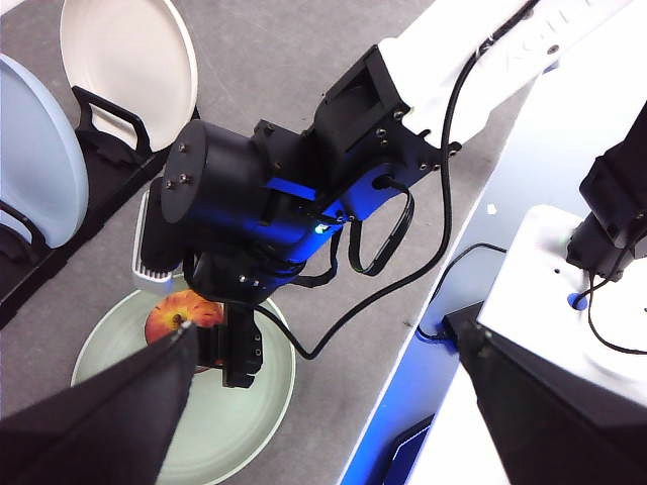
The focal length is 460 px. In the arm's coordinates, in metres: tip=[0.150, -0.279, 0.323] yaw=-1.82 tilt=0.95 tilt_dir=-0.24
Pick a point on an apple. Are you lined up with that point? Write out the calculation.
Apple: pixel (166, 314)
Spot straight below the gripper: (336, 481)
Gap right in the picture: about -0.140 m
Gap up in the picture: about 0.114 m
Picture right, in the arm's axes = (cos(yaw), sin(yaw)) = (cos(-1.82), sin(-1.82)) = (-0.247, -0.969)
Picture up, in the arm's axes = (-sin(yaw), cos(yaw)) = (0.969, -0.247)
Move = gap right * picture right + gap up * picture up = -0.140 * (-0.247, -0.969) + 0.114 * (0.969, -0.247) = (0.145, 0.108) m
Goal = tip + move = (0.150, -0.279) + (0.145, 0.108) = (0.295, -0.171) m
Distance to move = sqrt(0.145^2 + 0.108^2) = 0.181 m
Lined up (within 0.02 m)? 0.181 >= 0.02, so no
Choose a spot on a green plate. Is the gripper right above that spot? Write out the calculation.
Green plate: pixel (243, 423)
Spot straight below the gripper: (336, 481)
Gap right in the picture: about -0.082 m
Gap up in the picture: about 0.044 m
Picture right, in the arm's axes = (cos(yaw), sin(yaw)) = (cos(-1.82), sin(-1.82)) = (-0.247, -0.969)
Picture up, in the arm's axes = (-sin(yaw), cos(yaw)) = (0.969, -0.247)
Move = gap right * picture right + gap up * picture up = -0.082 * (-0.247, -0.969) + 0.044 * (0.969, -0.247) = (0.063, 0.069) m
Goal = tip + move = (0.150, -0.279) + (0.063, 0.069) = (0.213, -0.210) m
Distance to move = sqrt(0.063^2 + 0.069^2) = 0.093 m
Lined up (within 0.02 m)? 0.093 >= 0.02, so no
